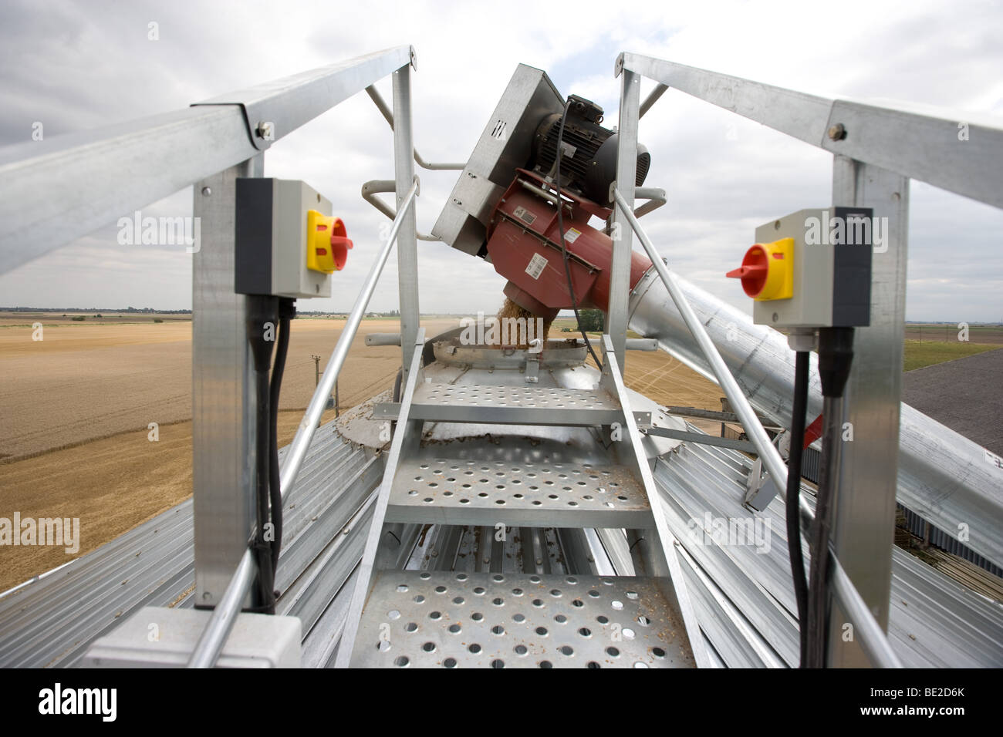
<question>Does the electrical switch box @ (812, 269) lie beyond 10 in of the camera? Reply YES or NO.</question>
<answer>YES</answer>
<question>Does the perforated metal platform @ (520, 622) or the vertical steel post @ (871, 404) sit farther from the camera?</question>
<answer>The perforated metal platform</answer>
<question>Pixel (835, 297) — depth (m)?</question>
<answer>Approximately 0.684 m</answer>
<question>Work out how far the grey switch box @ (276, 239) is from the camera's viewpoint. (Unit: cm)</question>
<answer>Approximately 70.9 cm</answer>
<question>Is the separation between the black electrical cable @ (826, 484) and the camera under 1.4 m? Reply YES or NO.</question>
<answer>YES</answer>
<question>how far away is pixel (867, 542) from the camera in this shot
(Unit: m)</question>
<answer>Approximately 0.744 m</answer>
